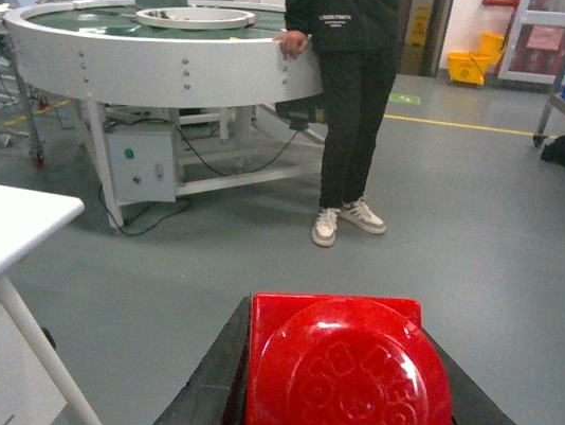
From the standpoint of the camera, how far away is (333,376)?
64mm

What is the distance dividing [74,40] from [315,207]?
1.276 metres

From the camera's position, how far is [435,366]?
0.070 m

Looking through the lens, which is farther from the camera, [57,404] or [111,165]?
[111,165]

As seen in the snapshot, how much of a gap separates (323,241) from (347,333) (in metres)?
1.821

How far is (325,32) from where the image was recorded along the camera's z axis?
5.097ft

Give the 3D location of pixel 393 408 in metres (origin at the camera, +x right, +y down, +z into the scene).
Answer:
(0.016, 0.028, 0.060)

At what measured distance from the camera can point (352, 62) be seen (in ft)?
5.307

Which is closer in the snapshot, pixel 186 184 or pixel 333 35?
pixel 333 35

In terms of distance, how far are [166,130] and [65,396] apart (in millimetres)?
1125

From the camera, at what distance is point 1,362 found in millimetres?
690

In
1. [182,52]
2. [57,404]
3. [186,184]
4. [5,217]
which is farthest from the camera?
[186,184]

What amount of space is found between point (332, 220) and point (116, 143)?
0.973 meters

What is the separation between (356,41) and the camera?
1571mm

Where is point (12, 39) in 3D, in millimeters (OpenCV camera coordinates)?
(-1103, -705, 1723)

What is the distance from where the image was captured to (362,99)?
5.802ft

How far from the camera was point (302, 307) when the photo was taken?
7.7cm

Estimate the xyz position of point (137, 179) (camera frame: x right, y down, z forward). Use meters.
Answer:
(-0.610, -0.135, 1.767)

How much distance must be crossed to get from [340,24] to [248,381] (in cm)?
164.0

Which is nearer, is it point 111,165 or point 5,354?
point 5,354

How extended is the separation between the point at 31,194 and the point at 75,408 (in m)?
0.438

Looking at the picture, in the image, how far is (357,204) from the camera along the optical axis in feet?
6.660

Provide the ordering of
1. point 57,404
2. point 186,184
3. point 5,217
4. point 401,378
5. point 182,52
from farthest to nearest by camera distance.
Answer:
point 186,184, point 182,52, point 57,404, point 5,217, point 401,378
